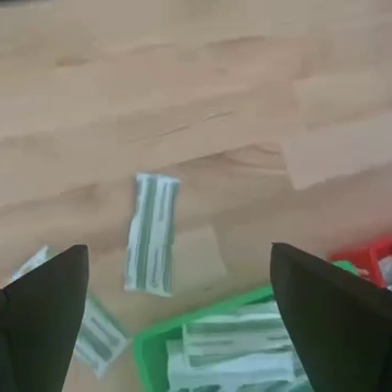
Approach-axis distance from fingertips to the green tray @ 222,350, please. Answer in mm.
91 millimetres.

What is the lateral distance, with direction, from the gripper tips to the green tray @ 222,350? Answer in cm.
3.8 centimetres right.

